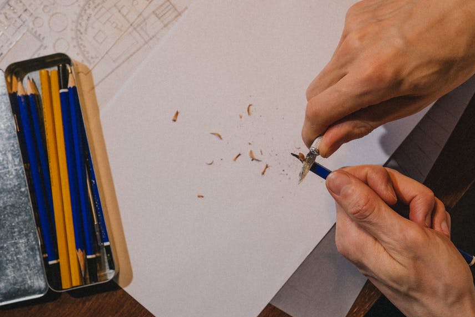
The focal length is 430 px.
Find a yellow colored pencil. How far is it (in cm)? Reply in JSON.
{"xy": [64, 179], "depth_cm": 34.8}
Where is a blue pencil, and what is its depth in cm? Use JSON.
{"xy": [72, 166], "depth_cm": 34.9}
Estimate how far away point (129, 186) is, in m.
0.36
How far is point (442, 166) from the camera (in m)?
0.36
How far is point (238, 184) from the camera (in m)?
0.36
